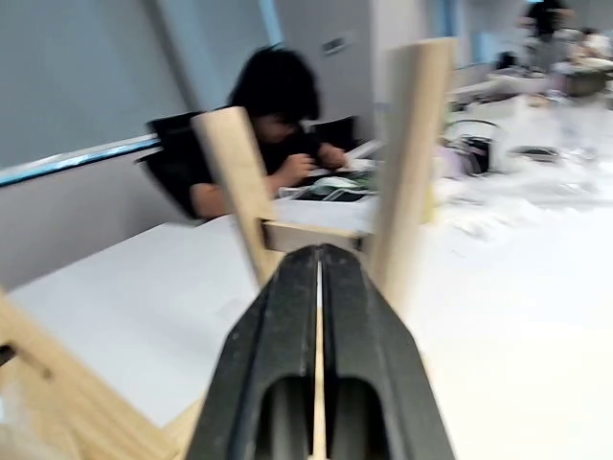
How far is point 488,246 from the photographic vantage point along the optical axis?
402mm

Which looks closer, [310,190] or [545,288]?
[545,288]

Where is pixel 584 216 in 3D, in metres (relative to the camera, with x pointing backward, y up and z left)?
(-0.415, 0.040, -0.394)

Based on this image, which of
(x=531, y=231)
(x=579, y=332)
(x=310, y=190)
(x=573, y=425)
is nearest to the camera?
(x=573, y=425)

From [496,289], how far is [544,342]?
0.263 ft

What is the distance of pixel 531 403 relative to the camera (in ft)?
0.674

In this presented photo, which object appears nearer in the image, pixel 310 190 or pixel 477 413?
pixel 477 413

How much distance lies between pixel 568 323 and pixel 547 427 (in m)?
0.115

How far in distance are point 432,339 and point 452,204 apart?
362 mm

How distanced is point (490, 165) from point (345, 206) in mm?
334

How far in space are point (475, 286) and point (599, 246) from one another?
0.166 metres

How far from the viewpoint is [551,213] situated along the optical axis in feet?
1.454

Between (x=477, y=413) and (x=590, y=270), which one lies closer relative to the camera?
(x=477, y=413)

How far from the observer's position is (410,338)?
6.1cm

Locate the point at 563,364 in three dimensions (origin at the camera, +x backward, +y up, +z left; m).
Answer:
(-0.226, -0.095, -0.198)

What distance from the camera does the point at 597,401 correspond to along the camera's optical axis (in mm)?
195

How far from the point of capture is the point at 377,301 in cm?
6.6

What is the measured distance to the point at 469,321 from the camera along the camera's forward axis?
288mm

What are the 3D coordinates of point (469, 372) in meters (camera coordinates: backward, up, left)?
(-0.238, -0.105, -0.130)

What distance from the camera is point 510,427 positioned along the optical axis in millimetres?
194

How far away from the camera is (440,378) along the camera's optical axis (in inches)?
9.41

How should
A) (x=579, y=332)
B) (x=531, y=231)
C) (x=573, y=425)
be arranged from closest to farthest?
(x=573, y=425) → (x=579, y=332) → (x=531, y=231)

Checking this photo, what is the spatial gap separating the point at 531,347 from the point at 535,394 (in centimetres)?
4.8
